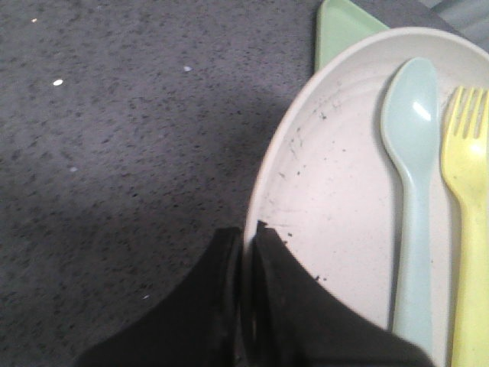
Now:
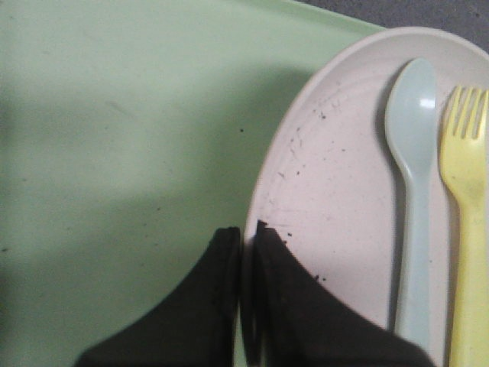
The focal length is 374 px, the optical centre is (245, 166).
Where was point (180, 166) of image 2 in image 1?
hidden
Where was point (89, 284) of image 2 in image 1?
hidden
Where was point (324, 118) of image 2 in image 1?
moved
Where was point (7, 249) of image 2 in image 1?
hidden
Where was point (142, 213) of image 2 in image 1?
hidden
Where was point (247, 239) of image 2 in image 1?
on the gripper
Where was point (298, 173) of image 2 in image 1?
moved
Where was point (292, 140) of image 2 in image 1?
moved
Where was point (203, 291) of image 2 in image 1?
on the gripper
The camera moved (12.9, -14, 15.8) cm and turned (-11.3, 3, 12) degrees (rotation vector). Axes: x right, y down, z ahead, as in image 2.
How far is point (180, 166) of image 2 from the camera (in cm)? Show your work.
Match in image 1: hidden, so can't triangulate
Depth ≈ 20.0 cm
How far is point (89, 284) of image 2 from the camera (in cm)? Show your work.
Match in image 1: hidden, so can't triangulate
Depth ≈ 16.4 cm
